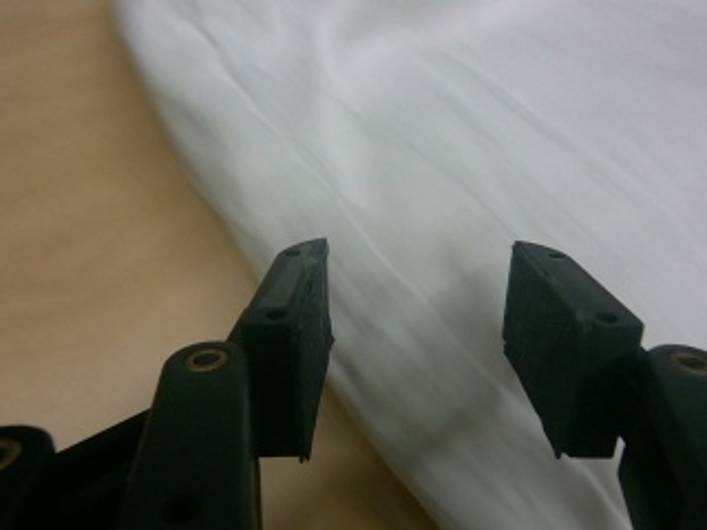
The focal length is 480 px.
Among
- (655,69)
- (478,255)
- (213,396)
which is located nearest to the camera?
(213,396)

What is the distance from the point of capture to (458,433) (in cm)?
12.8

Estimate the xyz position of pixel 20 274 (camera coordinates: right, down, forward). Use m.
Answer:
(-0.115, 0.003, 0.170)

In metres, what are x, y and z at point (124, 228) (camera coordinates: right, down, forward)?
(-0.084, -0.013, 0.179)

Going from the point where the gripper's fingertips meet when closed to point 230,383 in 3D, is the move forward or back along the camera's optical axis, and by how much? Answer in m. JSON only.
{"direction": "back", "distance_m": 0.048}

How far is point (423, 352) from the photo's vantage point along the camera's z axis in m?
0.14

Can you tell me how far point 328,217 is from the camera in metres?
0.17

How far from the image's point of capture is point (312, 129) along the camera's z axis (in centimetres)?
19.1

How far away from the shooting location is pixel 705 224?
0.18 meters

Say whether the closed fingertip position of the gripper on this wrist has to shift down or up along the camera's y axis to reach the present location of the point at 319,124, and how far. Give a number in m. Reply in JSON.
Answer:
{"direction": "up", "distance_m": 0.064}

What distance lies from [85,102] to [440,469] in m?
0.21

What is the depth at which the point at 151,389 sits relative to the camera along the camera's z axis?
0.15 m

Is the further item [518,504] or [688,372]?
[518,504]

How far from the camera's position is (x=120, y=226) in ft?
0.59

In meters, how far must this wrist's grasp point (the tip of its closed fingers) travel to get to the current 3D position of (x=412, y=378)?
0.04

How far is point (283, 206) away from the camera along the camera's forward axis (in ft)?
0.58

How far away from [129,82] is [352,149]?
0.11 metres

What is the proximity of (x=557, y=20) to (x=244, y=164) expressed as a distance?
0.17 m

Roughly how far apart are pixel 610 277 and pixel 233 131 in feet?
0.50

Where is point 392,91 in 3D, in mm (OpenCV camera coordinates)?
(17, -74, 205)

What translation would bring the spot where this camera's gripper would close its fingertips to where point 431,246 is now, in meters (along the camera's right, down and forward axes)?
(0.013, -0.014, 0.055)

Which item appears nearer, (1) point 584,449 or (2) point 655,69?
(1) point 584,449

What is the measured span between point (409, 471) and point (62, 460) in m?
0.09

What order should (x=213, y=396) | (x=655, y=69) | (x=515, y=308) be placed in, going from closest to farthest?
(x=213, y=396), (x=515, y=308), (x=655, y=69)

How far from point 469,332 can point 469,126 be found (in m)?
0.09

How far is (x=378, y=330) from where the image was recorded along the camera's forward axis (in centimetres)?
15.1

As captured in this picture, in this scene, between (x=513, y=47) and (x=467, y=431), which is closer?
(x=467, y=431)
